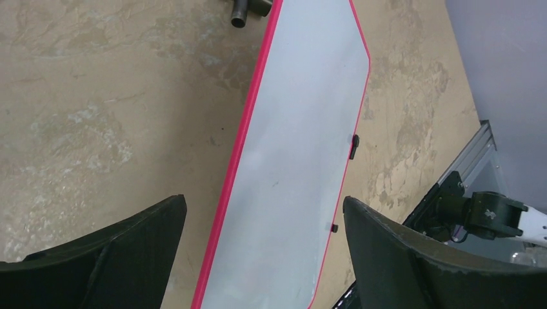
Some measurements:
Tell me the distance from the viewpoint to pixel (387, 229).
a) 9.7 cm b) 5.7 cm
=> a
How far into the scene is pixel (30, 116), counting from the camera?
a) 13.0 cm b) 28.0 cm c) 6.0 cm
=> b
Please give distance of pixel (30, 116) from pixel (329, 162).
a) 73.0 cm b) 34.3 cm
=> b
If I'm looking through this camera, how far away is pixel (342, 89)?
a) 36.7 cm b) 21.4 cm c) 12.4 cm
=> a
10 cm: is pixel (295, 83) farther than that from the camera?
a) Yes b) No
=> a
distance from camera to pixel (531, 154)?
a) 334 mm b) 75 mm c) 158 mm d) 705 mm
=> d
